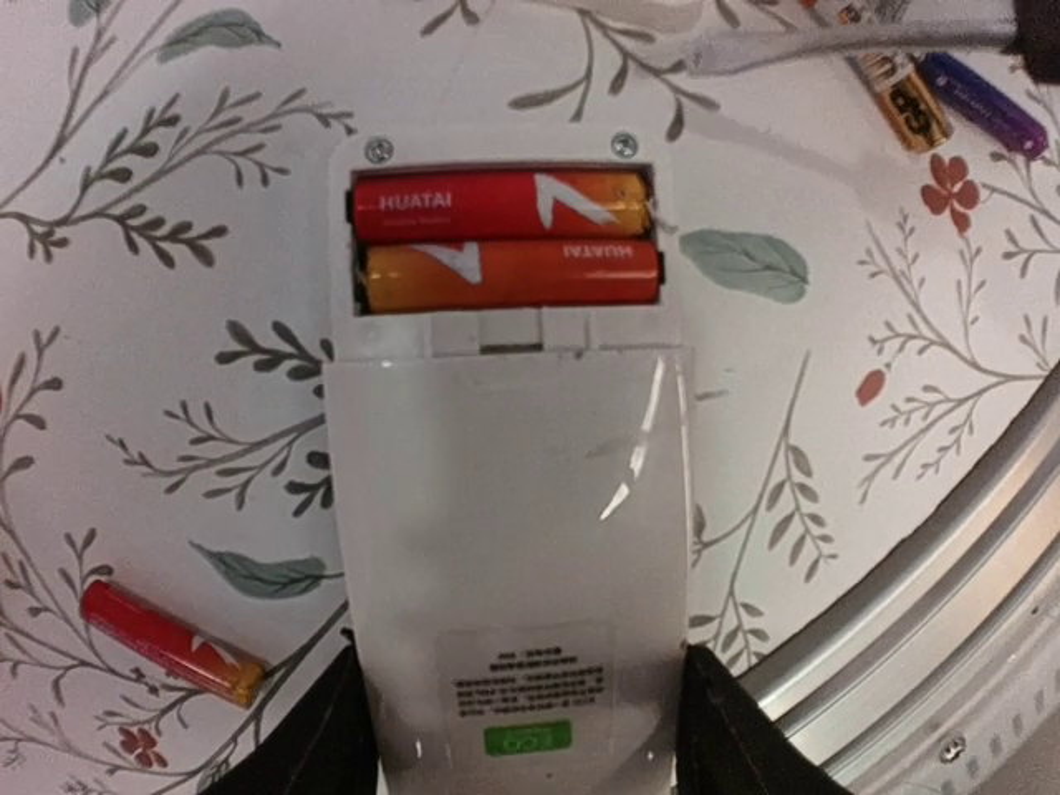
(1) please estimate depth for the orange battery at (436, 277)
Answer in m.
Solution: 0.077 m.
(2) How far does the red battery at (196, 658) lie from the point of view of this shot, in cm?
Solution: 9.3 cm.
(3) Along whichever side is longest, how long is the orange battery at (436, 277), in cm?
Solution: 4.3 cm.
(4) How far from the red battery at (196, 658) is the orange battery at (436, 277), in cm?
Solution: 9.0 cm.
